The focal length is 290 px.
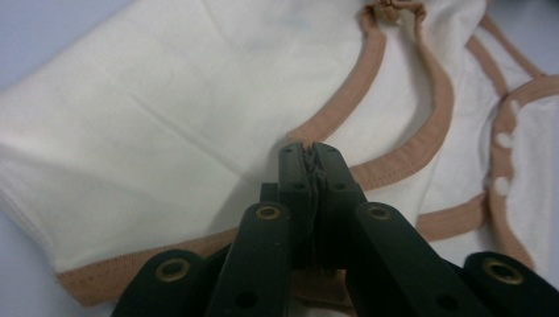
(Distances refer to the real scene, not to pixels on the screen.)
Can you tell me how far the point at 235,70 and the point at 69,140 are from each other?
7.6 centimetres

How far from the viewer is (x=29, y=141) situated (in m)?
0.106

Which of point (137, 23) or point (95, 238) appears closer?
point (95, 238)

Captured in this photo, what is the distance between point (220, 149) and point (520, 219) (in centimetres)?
14.0

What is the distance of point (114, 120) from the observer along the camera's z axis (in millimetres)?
117

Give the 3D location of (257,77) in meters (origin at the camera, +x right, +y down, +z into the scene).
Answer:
(-0.011, -0.040, 0.140)

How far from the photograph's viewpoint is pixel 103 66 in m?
0.127

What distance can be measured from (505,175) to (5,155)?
0.208 meters

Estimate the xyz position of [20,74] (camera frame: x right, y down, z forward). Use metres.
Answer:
(-0.108, -0.035, 0.118)

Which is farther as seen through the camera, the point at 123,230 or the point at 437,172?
the point at 437,172

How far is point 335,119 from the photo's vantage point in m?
0.122

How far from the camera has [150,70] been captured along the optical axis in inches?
5.12

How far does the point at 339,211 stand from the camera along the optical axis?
7.7 cm

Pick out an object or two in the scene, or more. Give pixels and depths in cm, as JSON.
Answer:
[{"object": "bodysuit", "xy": [165, 132], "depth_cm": 11.9}]

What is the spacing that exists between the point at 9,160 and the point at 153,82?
0.058 metres

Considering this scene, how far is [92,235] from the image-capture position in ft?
0.321

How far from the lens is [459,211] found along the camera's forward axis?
0.127m

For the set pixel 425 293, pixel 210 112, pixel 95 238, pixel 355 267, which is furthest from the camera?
pixel 210 112
